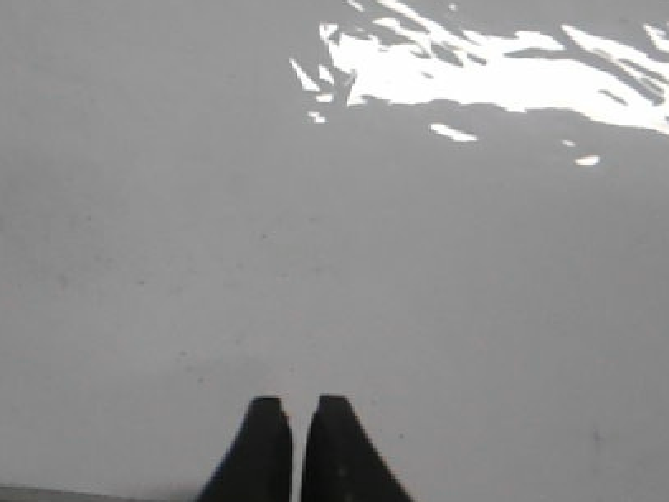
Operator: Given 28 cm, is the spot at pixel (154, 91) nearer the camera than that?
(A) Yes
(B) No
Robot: A
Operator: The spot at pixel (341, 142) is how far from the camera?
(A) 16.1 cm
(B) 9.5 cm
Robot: A
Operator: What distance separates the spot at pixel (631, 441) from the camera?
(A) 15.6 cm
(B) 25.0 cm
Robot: A
